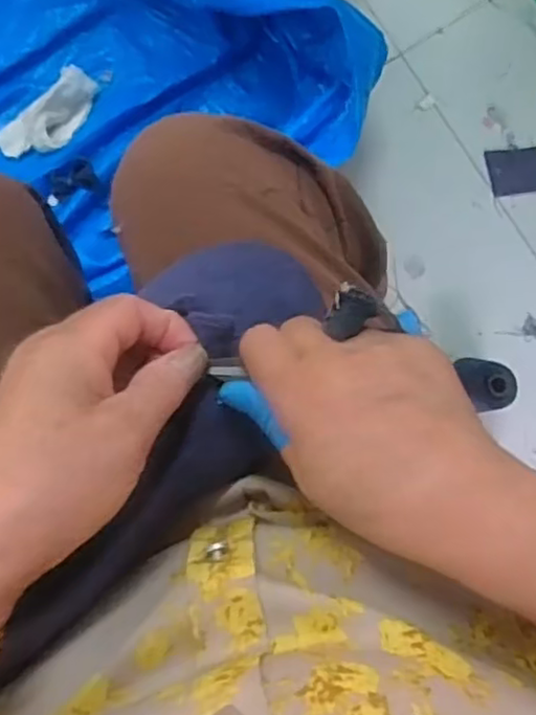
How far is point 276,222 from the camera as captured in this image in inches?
15.07

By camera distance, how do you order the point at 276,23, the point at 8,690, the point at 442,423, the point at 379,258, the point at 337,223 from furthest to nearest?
the point at 276,23
the point at 379,258
the point at 337,223
the point at 8,690
the point at 442,423

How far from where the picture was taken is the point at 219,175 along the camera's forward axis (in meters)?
0.389

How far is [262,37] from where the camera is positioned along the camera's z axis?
33.04 inches

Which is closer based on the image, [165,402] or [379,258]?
[165,402]

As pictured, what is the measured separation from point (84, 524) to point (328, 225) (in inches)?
10.71

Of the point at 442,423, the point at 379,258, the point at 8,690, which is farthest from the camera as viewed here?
the point at 379,258

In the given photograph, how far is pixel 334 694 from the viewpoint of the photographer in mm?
254

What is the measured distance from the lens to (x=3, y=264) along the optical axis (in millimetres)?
381

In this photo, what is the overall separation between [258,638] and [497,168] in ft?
2.484

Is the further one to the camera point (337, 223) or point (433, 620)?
point (337, 223)

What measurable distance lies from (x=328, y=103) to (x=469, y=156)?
256 millimetres

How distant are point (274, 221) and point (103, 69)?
1.970 ft

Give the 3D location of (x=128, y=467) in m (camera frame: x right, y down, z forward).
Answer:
(-0.052, 0.041, 0.273)

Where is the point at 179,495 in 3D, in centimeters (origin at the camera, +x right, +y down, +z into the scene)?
(-4.2, 6.7, 34.8)

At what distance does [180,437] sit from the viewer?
0.329 meters

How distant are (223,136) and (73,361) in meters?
0.182

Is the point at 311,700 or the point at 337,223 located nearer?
the point at 311,700

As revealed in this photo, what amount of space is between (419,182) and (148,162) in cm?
56.4

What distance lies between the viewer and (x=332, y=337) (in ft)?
1.007

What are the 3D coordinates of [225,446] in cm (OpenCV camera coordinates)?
(-2.0, 4.4, 35.5)

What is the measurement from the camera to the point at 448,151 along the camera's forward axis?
0.883 m

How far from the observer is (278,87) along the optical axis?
83.9cm
